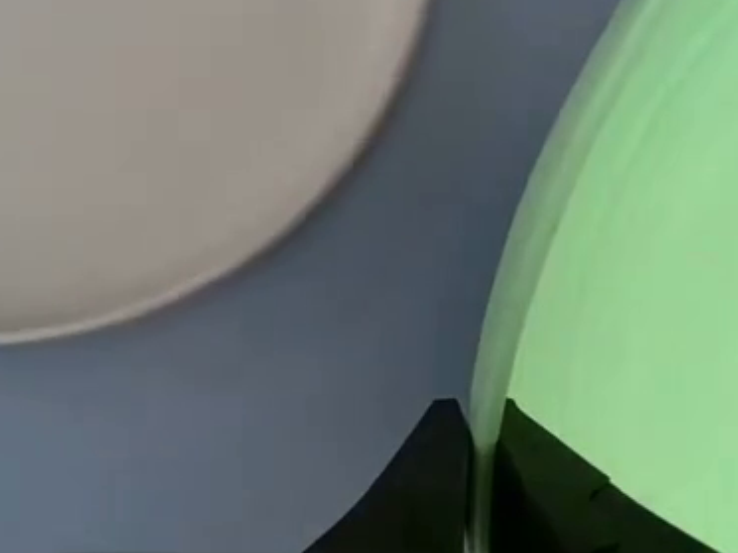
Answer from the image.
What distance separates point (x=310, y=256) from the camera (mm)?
225

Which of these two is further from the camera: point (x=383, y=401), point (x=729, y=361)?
point (x=383, y=401)

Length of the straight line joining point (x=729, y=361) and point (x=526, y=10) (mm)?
147

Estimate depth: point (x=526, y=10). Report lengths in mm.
230

